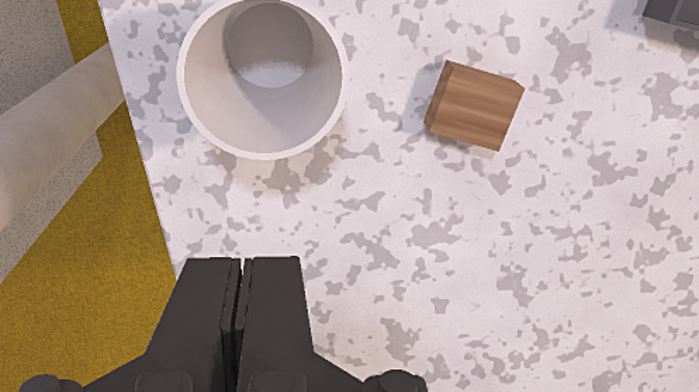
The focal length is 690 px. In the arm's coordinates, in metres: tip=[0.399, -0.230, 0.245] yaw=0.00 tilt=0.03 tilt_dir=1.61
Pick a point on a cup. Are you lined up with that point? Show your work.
Cup: at (263, 75)
Where the gripper would land: (281, 46)
Error right in the image: about -0.010 m
Error up in the image: about -0.014 m
Image right, in the arm's axes = (cos(yaw), sin(yaw)) = (cos(0.00), sin(0.00)) = (1.000, 0.000)
Image up, in the arm's axes = (-sin(yaw), cos(yaw)) = (0.000, 1.000)
Move = error right * image right + error up * image up = -0.010 * (1.000, 0.000) + (-0.014) * (0.000, 1.000) = (-0.010, -0.014) m
New position = tip + move = (0.399, -0.230) + (-0.010, -0.014) = (0.389, -0.244) m
Length of the move = sqrt((-0.010)^2 + (-0.014)^2) = 0.017 m
Lined up (within 0.02 m)? 0.017 < 0.02, so yes
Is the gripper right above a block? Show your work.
Block: at (473, 106)
Where the gripper would land: (281, 46)
Error right in the image: about 0.093 m
Error up in the image: about -0.028 m
Image right, in the arm's axes = (cos(yaw), sin(yaw)) = (cos(0.00), sin(0.00)) = (1.000, 0.000)
Image up, in the arm's axes = (-sin(yaw), cos(yaw)) = (0.000, 1.000)
Move = error right * image right + error up * image up = 0.093 * (1.000, 0.000) + (-0.028) * (0.000, 1.000) = (0.093, -0.028) m
New position = tip + move = (0.399, -0.230) + (0.093, -0.028) = (0.492, -0.258) m
Length of the move = sqrt(0.093^2 + (-0.028)^2) = 0.097 m
Lined up (within 0.02 m)? 0.097 >= 0.02, so no
